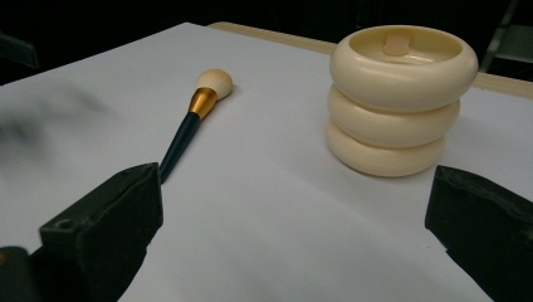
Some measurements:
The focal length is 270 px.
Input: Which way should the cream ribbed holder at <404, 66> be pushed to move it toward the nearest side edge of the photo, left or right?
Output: right
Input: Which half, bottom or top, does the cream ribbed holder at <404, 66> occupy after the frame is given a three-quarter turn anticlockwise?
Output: bottom
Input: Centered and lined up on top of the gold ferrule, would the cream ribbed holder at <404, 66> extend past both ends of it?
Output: yes
